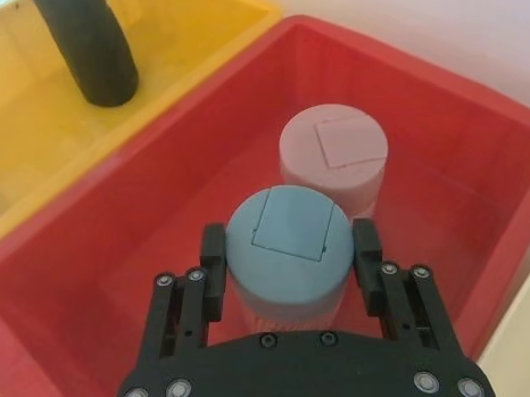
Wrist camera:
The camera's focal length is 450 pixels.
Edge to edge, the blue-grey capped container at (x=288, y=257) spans 5 cm.
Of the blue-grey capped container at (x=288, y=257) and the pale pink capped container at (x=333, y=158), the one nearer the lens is the blue-grey capped container.
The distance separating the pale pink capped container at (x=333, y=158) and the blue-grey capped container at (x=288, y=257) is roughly 6 cm.
